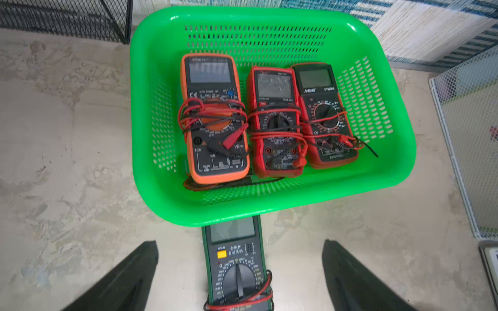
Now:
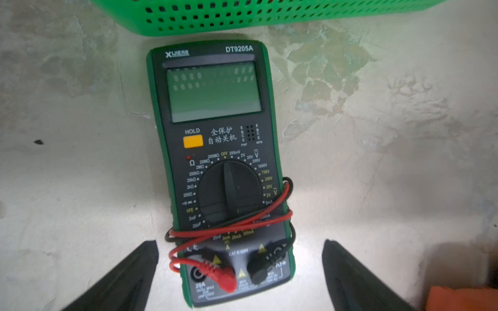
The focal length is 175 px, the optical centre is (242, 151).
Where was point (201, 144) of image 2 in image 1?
[226, 254]
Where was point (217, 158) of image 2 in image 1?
[234, 262]
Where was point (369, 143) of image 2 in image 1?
[317, 244]
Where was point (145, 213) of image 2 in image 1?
[190, 291]
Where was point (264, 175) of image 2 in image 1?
[257, 271]
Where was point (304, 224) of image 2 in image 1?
[281, 298]
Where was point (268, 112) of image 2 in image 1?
[259, 235]
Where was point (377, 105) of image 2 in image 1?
[320, 221]
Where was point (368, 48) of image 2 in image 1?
hidden
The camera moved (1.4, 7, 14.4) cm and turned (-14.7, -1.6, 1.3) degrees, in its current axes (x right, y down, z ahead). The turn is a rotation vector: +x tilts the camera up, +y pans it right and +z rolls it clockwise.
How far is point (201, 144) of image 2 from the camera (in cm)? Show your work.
Match in image 1: (226, 254)
Lens distortion: small, but non-square pixels can throw off triangulation
Estimated depth ≈ 11.2 cm
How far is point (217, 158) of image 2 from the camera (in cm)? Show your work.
Match in image 1: (234, 262)
Lens distortion: small, but non-square pixels can throw off triangulation
Estimated depth ≈ 11.4 cm
